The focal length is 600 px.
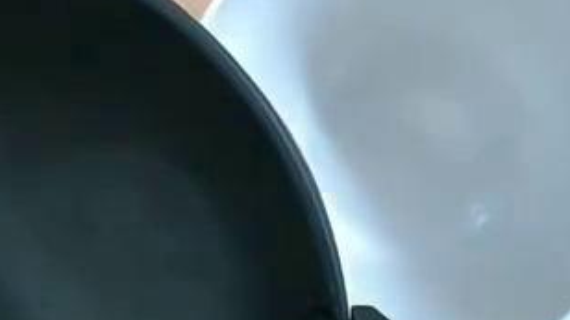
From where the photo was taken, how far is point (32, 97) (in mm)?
141

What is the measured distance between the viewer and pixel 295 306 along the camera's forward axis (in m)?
0.128

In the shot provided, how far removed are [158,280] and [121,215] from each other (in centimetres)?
1.8

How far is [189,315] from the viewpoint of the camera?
0.145 metres

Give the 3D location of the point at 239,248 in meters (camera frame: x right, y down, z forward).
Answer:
(-0.010, 0.021, 0.138)

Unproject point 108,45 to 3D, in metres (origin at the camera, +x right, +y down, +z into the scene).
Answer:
(-0.036, -0.023, 0.126)

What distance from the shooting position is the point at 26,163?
0.149 meters

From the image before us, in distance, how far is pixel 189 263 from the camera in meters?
0.144

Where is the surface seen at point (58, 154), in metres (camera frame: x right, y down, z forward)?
(-0.055, -0.001, 0.148)

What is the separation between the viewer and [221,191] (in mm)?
137

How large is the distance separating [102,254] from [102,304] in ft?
0.043

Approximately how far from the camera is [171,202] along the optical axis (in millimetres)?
143

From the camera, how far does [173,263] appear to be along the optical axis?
5.72 inches

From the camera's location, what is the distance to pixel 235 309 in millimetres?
141
